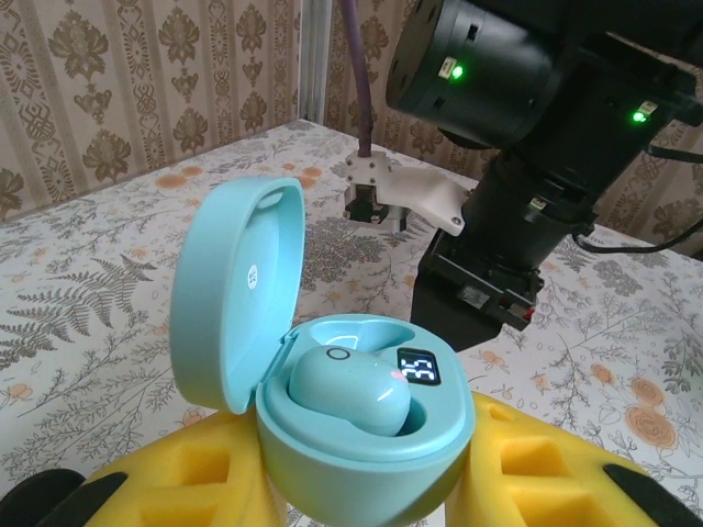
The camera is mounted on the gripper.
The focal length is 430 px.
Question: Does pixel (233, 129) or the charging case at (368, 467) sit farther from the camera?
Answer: Pixel (233, 129)

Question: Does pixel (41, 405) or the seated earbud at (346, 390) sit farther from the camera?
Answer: Pixel (41, 405)

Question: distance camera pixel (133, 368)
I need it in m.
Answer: 0.344 m

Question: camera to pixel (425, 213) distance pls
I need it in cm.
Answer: 24.5 cm

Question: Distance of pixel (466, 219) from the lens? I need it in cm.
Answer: 24.4 cm

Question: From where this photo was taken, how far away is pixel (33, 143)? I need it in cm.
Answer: 50.0 cm

